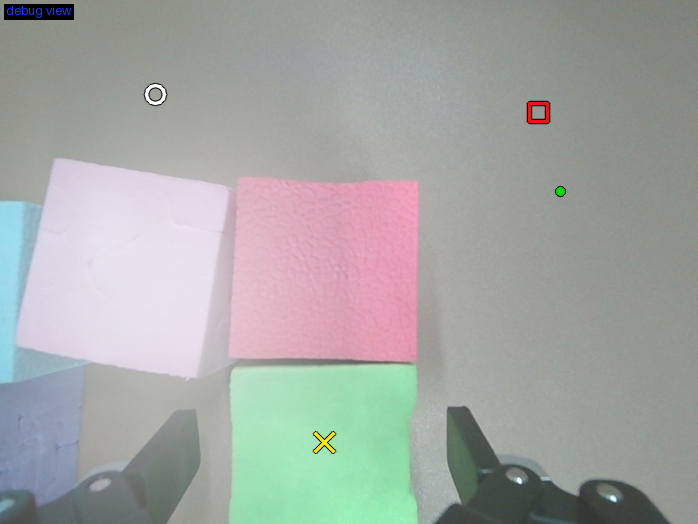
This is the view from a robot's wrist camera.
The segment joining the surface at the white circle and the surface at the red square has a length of 18.7cm.
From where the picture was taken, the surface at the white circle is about 20.3cm away.
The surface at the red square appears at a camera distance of 20.6cm.
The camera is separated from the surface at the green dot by 20.2cm.
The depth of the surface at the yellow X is 12.7cm.
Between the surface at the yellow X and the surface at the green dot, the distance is 15.9cm.
